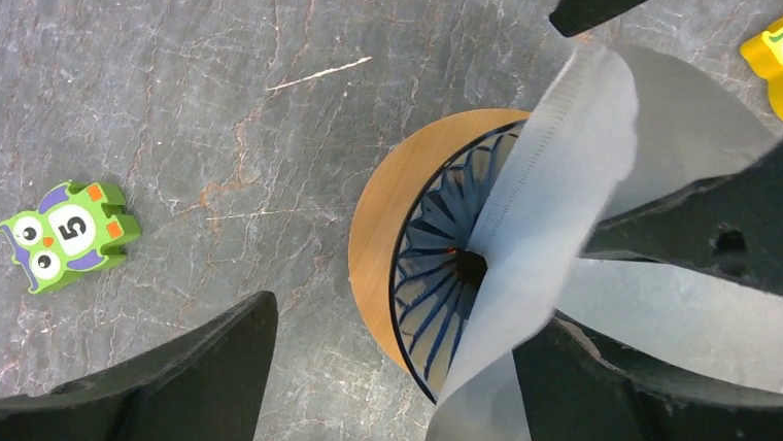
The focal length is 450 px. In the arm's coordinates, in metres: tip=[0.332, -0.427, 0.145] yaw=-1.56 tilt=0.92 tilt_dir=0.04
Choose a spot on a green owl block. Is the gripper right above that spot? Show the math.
Green owl block: pixel (69, 236)
Where the gripper would land: (394, 293)
Offset right in the image ≈ -0.198 m
Offset up in the image ≈ 0.030 m
Image right, in the arm's axes = (cos(yaw), sin(yaw)) = (cos(-1.56), sin(-1.56)) = (0.011, -1.000)
Image up, in the arm's axes = (-sin(yaw), cos(yaw)) = (1.000, 0.011)
Move = offset right * image right + offset up * image up = -0.198 * (0.011, -1.000) + 0.030 * (1.000, 0.011) = (0.028, 0.198) m
Target = tip + move = (0.332, -0.427) + (0.028, 0.198) = (0.360, -0.229) m
Distance to move = sqrt(0.028^2 + 0.198^2) = 0.200 m
Lined up (within 0.02 m)? 0.200 >= 0.02, so no
